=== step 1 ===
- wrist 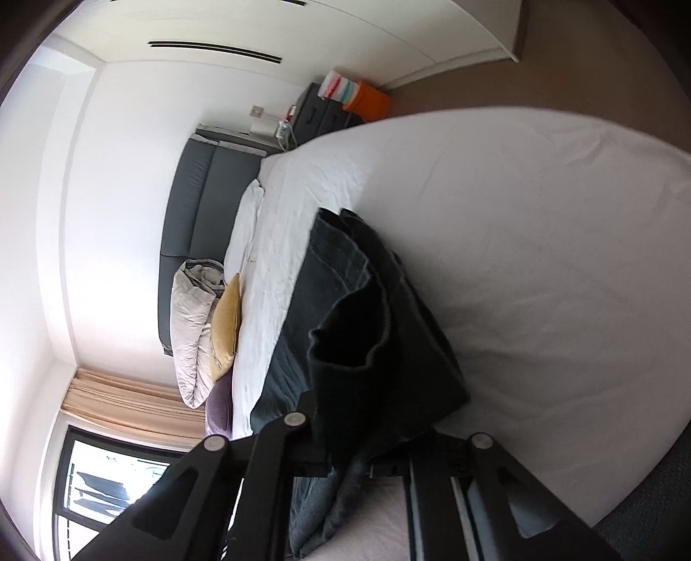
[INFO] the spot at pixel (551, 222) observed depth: 7.6 cm
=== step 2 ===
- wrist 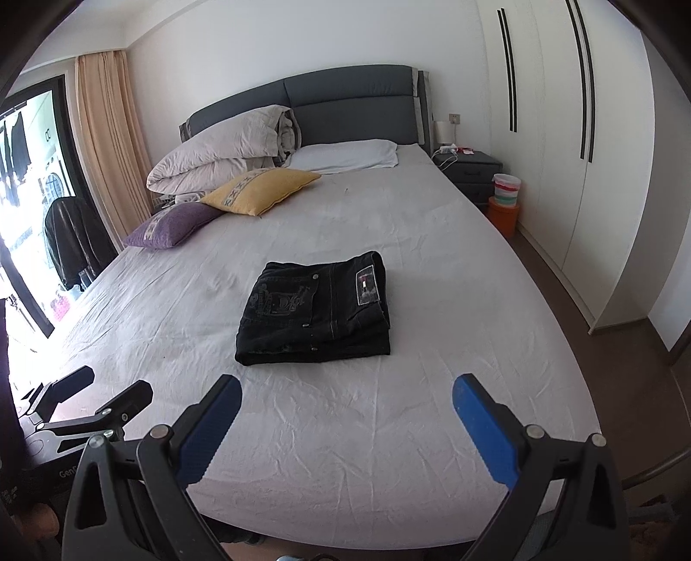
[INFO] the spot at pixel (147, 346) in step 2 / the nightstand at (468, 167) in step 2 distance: 220.8 cm
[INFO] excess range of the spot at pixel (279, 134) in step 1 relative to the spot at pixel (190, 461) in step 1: 172.5 cm
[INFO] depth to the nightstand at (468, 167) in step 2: 171.3 cm
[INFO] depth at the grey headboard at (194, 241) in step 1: 203.5 cm
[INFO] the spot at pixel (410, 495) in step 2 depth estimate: 20.9 cm
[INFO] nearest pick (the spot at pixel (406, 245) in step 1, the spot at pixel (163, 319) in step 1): the spot at pixel (406, 245) in step 1
